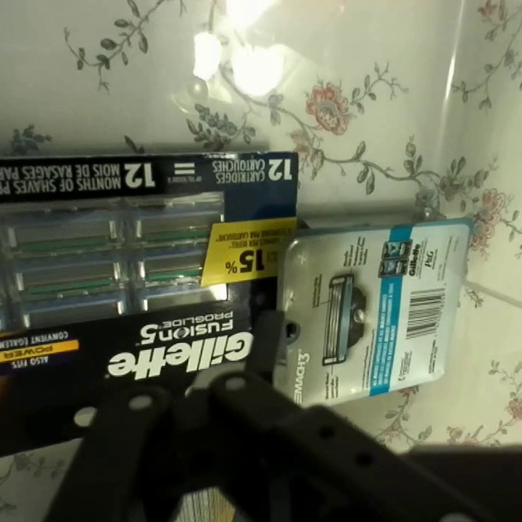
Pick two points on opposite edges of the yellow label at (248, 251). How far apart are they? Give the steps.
True span ≈ 2.9 cm
Edge pixels: (246, 221), (250, 280)
Apparent span = √((250 - 246)² + (280 - 221)²) = 59 px
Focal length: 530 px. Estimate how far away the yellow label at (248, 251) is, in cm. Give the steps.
Distance from the camera = focal length · true span / apparent span = 530 · 2.9 / 59 = 26.1 cm
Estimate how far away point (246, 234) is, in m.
0.241
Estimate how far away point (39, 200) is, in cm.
19.7
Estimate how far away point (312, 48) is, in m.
0.240
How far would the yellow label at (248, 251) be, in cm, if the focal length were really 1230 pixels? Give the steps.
Distance from the camera = focal length · true span / apparent span = 1230 · 2.9 / 59 = 60.5 cm
